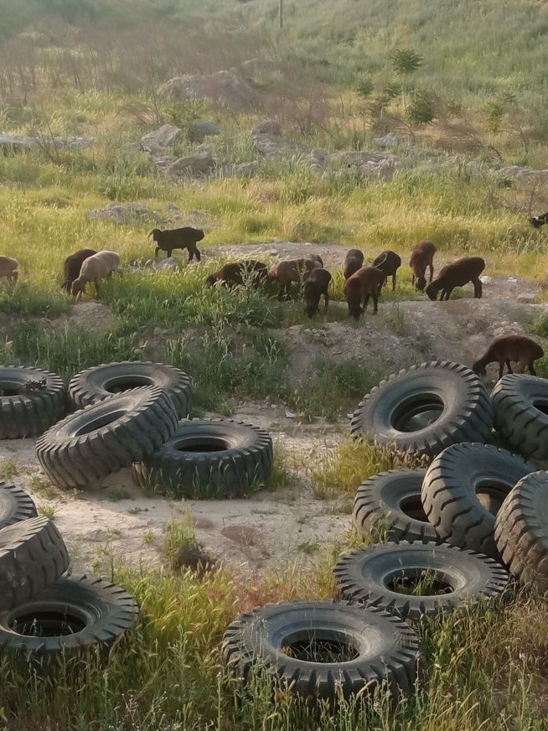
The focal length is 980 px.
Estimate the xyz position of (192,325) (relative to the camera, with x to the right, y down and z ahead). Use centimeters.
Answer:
(-90, -44, 1074)

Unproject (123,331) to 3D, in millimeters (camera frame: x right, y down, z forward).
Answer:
(-1640, -370, 10657)

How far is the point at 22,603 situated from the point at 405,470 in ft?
10.7

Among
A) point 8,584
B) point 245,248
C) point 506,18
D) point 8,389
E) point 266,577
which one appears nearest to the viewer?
point 8,584

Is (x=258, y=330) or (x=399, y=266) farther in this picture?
(x=399, y=266)

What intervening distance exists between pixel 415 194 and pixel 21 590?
1353 cm

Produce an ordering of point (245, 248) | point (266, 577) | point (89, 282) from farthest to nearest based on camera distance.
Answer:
1. point (245, 248)
2. point (89, 282)
3. point (266, 577)

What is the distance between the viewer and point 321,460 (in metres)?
8.33

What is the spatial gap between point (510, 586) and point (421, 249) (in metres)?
7.11

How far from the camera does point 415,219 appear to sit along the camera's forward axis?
50.7ft

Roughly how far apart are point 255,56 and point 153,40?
14.4 ft

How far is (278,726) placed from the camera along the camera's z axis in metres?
4.49

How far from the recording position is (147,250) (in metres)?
13.5

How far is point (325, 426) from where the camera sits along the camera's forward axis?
9.36 metres

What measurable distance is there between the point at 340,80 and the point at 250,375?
26.5 m

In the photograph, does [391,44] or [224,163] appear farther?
[391,44]

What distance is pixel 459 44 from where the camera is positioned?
132 ft

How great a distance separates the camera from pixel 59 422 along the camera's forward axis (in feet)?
26.9

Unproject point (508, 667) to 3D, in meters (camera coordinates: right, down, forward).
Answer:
(1.19, 1.54, 5.03)

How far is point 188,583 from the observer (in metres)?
5.75

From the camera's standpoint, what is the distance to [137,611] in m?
5.22

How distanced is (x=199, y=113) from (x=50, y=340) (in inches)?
659

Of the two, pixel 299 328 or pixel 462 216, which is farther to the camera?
pixel 462 216
